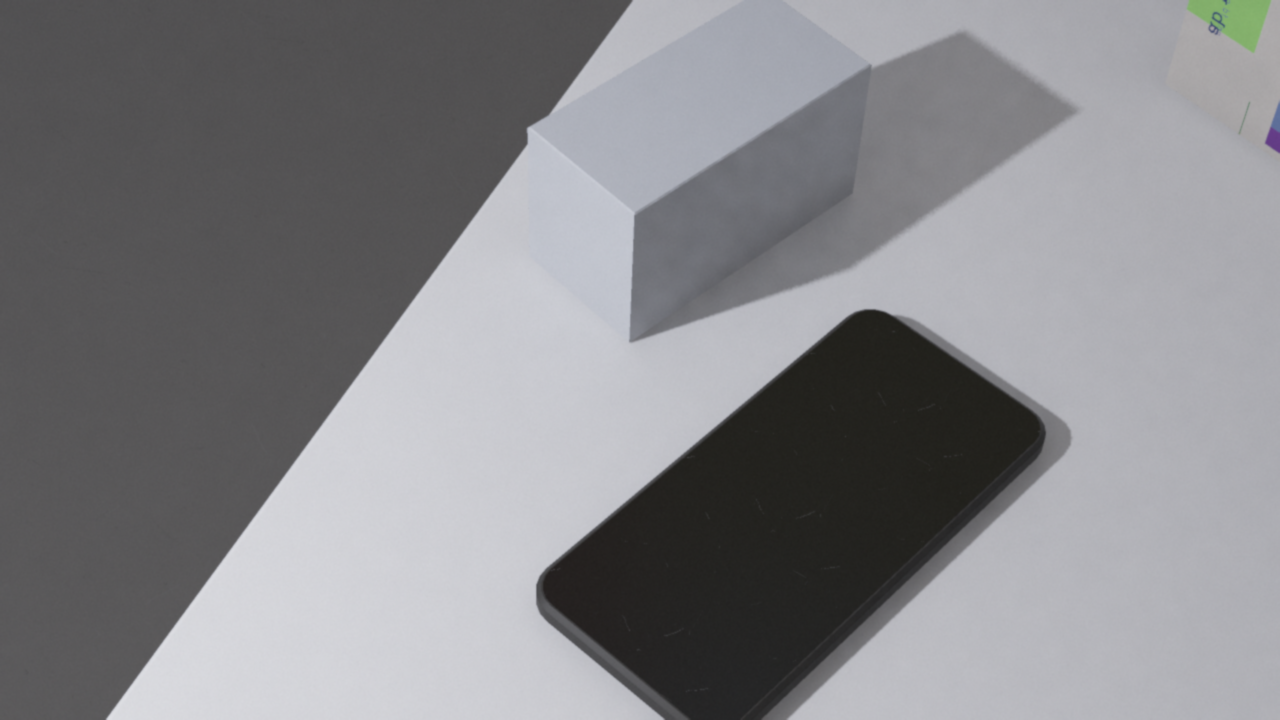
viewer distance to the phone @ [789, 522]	636 mm
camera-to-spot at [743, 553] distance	629 mm
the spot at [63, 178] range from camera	1763 mm
